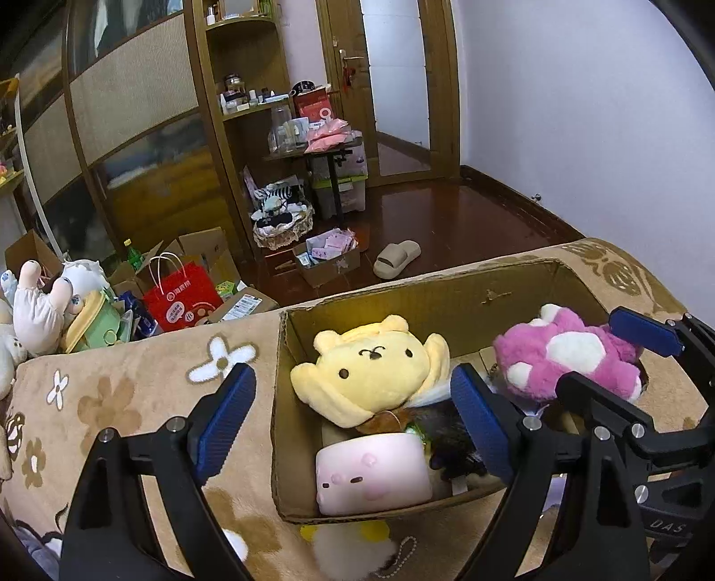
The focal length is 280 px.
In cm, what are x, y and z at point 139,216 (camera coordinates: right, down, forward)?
(-104.8, -36.9, 100.9)

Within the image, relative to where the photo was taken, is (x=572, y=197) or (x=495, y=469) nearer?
(x=495, y=469)

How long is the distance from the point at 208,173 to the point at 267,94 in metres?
0.466

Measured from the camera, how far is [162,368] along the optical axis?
0.292 metres

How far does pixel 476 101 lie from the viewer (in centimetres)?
141.6

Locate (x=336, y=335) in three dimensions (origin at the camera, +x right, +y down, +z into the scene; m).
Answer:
(-0.012, 0.030, 0.190)

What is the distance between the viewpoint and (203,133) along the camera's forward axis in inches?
35.32

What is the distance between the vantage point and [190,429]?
0.065 meters

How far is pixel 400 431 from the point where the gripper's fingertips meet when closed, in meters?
0.071

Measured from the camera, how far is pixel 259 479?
190 mm

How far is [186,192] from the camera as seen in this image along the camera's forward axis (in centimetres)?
102.8

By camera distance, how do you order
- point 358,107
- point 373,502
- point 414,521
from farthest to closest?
point 358,107 → point 414,521 → point 373,502

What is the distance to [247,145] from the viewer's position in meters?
1.117

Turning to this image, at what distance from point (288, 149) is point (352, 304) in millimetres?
975

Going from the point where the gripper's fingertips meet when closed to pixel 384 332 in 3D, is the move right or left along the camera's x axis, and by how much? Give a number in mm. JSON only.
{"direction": "right", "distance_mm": 22}

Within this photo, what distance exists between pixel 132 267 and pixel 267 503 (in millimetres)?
1061

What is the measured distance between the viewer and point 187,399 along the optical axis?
256mm

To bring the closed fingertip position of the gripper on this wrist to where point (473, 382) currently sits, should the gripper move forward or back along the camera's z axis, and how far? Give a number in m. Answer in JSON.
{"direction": "back", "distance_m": 0.037}

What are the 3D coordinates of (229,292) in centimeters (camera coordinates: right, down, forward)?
(-43.4, 0.2, 88.9)

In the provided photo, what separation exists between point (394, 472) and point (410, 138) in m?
1.977

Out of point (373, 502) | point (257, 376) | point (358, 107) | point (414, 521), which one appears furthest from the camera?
point (358, 107)

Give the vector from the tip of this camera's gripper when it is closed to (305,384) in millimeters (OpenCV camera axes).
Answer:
(-30, 24, 36)

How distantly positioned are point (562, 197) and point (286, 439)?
1.574 m

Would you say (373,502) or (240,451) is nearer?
(373,502)

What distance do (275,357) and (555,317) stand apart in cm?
27.1

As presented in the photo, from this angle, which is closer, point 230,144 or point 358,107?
point 230,144

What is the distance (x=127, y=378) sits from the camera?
27.9 cm
